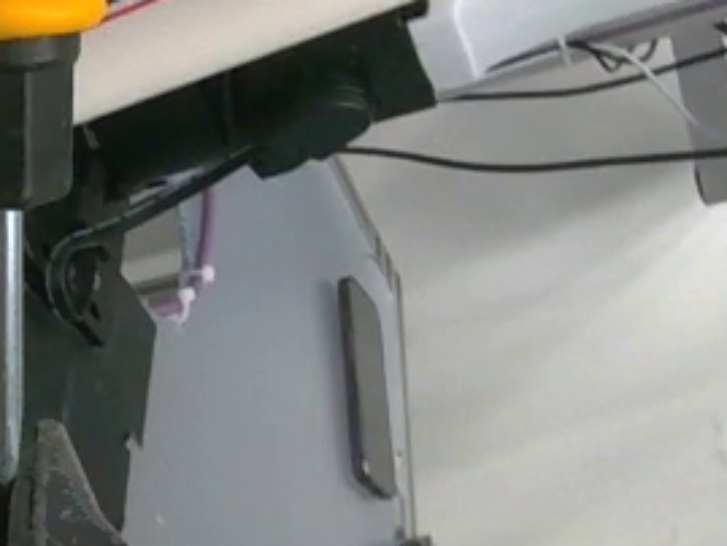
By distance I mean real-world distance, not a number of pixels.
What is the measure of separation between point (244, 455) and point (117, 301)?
0.15m

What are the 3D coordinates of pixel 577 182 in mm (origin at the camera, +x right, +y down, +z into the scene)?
(196, -86, 1212)

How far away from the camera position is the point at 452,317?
4.397 ft

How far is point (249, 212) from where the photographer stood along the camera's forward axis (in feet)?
2.28

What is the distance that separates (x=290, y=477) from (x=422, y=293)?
665 millimetres

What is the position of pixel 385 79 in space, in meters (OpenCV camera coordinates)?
(0.006, -0.069, 0.434)

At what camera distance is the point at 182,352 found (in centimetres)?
54.6

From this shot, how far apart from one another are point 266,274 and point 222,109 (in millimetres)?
255

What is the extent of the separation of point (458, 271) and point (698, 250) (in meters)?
0.23

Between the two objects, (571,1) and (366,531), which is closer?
(571,1)

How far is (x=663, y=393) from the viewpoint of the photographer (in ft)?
4.74

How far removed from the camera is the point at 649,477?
1.55 meters

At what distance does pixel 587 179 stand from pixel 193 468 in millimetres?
760

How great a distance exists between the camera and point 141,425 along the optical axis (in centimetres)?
48.2

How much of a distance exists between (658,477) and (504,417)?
0.22m

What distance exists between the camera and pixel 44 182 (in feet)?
0.34

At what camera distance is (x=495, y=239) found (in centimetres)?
125.8

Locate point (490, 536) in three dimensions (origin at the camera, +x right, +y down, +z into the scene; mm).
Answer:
(161, 354, 1645)

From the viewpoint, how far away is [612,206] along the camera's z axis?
123.4 cm
